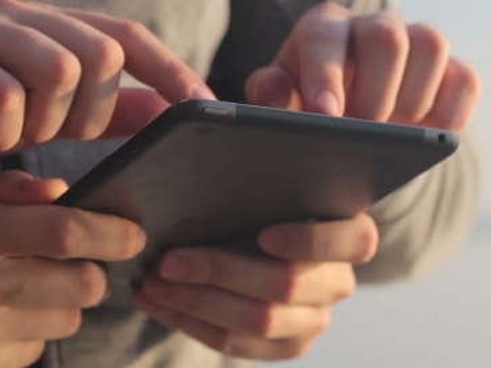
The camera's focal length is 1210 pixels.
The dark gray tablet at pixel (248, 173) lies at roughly 53.0 centimetres from the camera.
